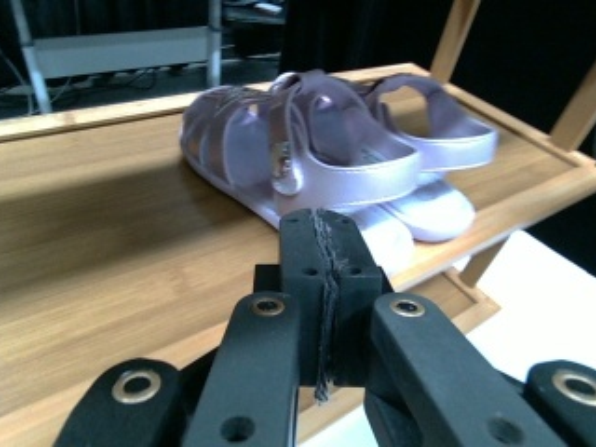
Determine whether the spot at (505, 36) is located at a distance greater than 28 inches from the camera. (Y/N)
Y
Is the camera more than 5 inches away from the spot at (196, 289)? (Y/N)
Y
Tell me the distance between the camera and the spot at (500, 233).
Close to 9.7 inches.
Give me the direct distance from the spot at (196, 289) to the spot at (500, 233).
The distance is about 7.1 inches.
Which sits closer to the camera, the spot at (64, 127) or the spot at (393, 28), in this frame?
That would be the spot at (64, 127).
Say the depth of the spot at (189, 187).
Around 9.6 inches.
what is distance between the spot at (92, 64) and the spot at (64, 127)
I'd say 61.0 inches.
